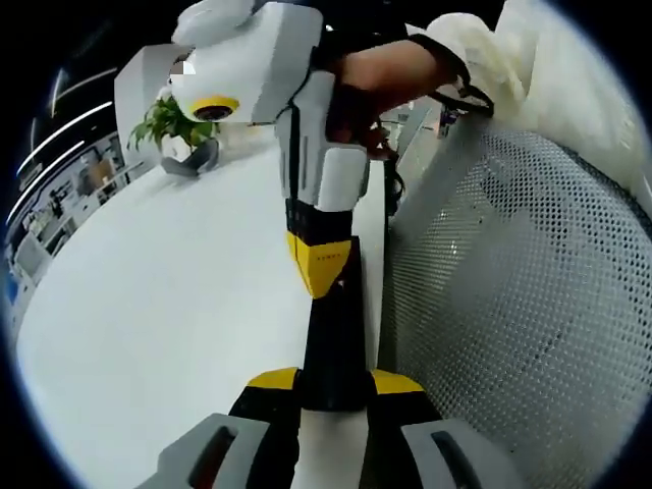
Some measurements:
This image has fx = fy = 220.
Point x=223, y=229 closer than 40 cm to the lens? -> yes
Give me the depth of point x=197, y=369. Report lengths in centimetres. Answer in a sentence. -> Point x=197, y=369 has a depth from the camera of 11.8 cm.
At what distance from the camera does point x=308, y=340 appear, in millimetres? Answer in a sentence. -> Seen from the camera, point x=308, y=340 lies at a depth of 122 mm.
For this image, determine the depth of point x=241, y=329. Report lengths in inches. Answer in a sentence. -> Point x=241, y=329 has a depth from the camera of 5.8 in.
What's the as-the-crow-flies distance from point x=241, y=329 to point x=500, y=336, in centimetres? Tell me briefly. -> Straight-line distance, point x=241, y=329 to point x=500, y=336: 17.0 cm.
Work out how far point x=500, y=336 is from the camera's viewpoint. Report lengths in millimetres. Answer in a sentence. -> Point x=500, y=336 appears at a camera distance of 83 mm.
